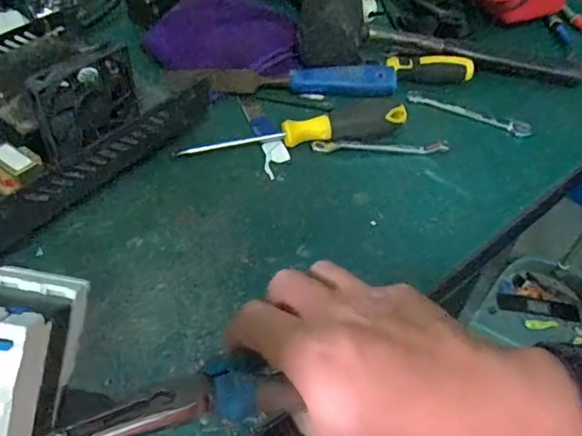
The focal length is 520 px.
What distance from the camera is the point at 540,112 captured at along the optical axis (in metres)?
0.51

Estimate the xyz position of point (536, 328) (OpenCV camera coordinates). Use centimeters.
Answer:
(61.5, 27.7, 130.5)

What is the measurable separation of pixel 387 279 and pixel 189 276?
142 mm

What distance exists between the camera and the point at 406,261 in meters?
0.39

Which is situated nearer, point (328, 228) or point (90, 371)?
point (90, 371)

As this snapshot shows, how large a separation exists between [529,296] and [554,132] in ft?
3.27

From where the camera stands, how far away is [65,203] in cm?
39.6

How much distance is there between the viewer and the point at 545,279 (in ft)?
4.53

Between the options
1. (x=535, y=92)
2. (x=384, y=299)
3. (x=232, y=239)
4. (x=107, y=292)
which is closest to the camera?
(x=384, y=299)

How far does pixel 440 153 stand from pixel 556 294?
1.09m

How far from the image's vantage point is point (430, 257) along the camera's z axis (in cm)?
39.0

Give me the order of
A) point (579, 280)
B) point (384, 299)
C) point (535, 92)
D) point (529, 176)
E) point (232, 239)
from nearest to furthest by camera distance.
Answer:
point (384, 299), point (232, 239), point (529, 176), point (535, 92), point (579, 280)

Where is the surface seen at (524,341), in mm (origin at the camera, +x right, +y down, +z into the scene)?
(583, 310, 1299)

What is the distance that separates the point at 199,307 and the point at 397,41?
35.2 cm

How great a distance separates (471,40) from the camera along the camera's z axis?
1.940ft

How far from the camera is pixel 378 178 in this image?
44.3 cm

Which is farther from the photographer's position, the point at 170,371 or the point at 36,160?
the point at 36,160

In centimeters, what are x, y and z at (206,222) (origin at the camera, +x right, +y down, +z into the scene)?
(-6.6, 0.4, 40.3)

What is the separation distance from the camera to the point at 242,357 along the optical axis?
23.1 cm

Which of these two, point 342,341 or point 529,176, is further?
point 529,176

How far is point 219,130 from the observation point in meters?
0.48

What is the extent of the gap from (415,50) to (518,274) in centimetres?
105.4

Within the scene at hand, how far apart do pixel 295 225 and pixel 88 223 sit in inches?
6.22
